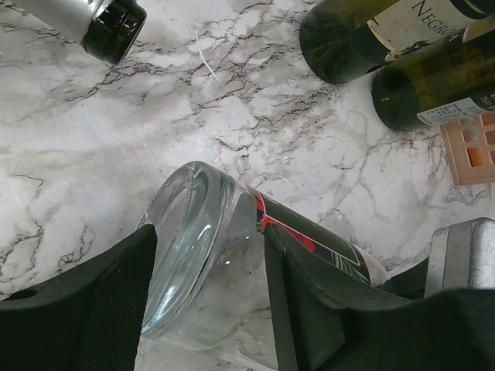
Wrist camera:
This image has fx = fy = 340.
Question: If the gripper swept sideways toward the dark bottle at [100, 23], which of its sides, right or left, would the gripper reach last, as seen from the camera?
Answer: Left

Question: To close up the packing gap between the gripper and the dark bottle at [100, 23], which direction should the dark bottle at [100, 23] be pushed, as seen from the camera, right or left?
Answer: Right

